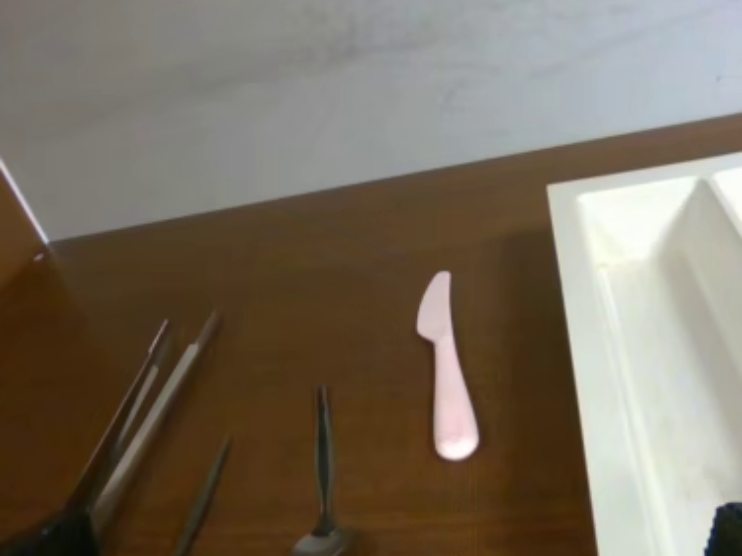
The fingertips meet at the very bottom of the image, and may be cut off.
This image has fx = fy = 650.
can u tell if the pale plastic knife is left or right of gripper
right
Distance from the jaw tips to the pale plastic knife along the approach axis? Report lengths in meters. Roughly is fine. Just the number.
0.19
